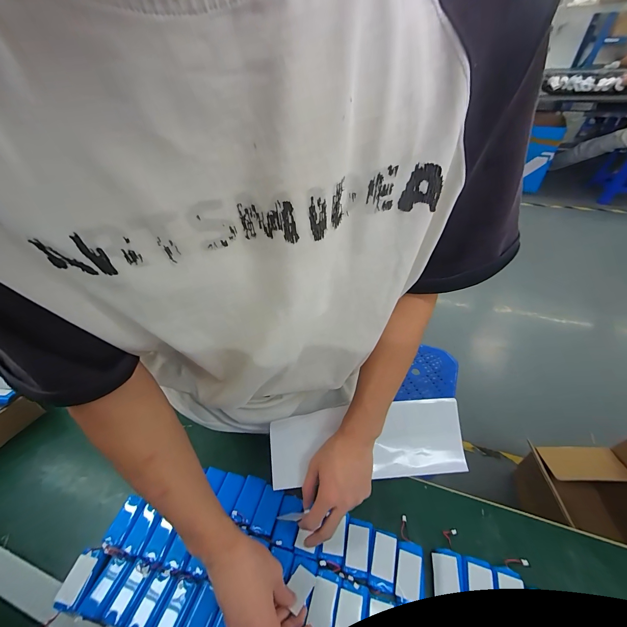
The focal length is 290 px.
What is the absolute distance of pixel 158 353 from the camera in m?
0.425

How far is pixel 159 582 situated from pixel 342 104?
60.2 centimetres

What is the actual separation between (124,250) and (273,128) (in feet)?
0.401

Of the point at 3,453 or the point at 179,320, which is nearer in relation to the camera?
the point at 179,320

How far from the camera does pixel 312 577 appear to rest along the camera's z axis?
0.404 meters

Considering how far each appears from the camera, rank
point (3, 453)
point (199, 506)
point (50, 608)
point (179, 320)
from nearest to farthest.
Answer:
point (179, 320) → point (199, 506) → point (50, 608) → point (3, 453)

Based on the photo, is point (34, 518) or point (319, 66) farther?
point (34, 518)

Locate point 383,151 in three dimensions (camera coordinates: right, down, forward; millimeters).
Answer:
(47, -109, 197)

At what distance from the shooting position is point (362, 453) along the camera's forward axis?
1.303 ft

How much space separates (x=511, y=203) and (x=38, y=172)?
1.196 ft

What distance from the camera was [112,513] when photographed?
18.84 inches

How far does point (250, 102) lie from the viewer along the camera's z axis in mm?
154

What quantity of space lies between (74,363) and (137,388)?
0.289 feet

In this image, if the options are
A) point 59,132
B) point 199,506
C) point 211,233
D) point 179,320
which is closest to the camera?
point 59,132

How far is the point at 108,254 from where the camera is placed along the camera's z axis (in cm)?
18.9

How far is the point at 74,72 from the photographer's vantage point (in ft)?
0.431

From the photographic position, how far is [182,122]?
153 millimetres

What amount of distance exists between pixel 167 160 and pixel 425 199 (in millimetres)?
181

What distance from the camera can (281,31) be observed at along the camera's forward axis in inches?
5.32

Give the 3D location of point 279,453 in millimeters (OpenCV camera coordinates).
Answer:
(-52, 213, 444)

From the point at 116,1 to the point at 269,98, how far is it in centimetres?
6.8

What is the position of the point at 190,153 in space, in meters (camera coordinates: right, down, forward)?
(-0.069, -0.089, 0.163)

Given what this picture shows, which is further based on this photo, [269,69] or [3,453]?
[3,453]
